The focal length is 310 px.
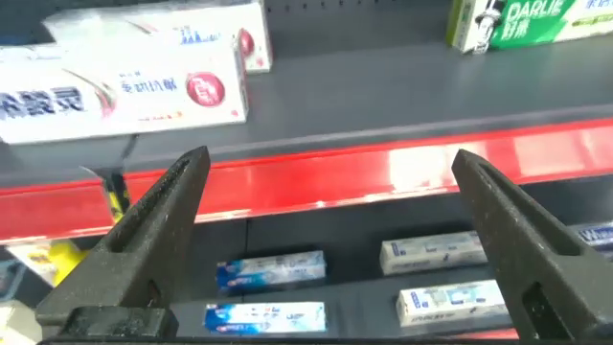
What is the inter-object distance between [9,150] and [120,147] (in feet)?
0.295

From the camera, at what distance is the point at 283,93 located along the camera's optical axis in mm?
274

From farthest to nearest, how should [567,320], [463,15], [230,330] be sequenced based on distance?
[230,330] > [463,15] > [567,320]

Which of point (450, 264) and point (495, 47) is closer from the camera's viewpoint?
point (495, 47)

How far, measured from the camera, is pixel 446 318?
19.84 inches

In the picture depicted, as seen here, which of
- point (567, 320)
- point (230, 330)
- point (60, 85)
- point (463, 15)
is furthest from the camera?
point (230, 330)

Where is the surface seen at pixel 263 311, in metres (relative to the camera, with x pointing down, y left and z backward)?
(0.228, 0.076, -0.519)

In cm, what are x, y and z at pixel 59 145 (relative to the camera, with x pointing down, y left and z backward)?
(-2.4, 19.2, -23.6)

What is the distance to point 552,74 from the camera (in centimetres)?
26.9

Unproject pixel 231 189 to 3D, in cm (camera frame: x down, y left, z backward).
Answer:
(0.9, 5.4, -21.7)

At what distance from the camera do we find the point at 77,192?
21.0 centimetres

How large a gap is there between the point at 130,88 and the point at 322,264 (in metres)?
0.438

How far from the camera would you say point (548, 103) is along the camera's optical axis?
0.233 metres

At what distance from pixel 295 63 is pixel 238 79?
0.374ft

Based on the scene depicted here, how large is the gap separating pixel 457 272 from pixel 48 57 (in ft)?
2.095

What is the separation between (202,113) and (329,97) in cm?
10.3

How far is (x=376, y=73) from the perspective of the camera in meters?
0.291

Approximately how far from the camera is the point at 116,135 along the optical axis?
24.2 cm

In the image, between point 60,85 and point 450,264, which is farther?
point 450,264

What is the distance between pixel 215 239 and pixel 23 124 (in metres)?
0.459

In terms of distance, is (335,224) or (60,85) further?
(335,224)

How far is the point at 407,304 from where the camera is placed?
50.1 cm

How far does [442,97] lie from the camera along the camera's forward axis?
0.825 feet
